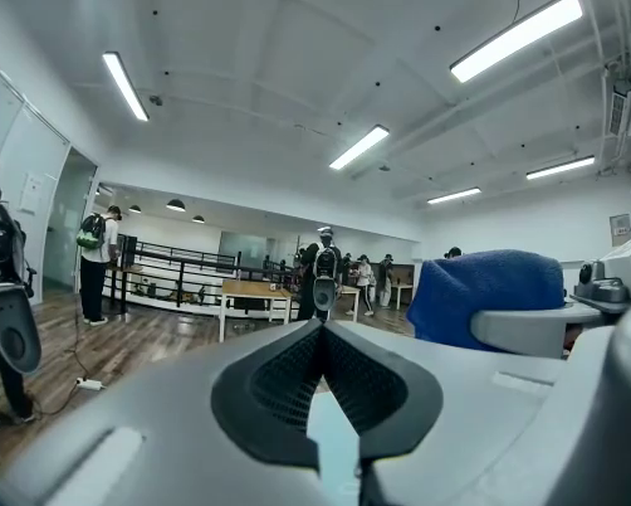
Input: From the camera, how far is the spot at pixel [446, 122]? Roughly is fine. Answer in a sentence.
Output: The depth is 2.1 m.
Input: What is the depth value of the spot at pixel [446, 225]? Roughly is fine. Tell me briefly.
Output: Somewhere near 4.6 m.
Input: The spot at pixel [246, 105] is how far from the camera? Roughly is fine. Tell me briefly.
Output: Somewhere near 2.5 m.
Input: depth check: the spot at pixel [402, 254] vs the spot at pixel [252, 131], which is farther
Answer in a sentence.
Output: The farther one is the spot at pixel [402, 254].
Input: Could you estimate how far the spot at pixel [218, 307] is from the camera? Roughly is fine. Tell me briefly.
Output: 3.5 m.
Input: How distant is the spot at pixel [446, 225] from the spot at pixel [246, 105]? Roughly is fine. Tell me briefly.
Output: ~5.6 m
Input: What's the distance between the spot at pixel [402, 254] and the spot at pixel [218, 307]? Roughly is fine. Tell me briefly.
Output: Straight line: 5.3 m.
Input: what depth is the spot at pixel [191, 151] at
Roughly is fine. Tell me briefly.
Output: Roughly 3.0 m from the viewpoint.
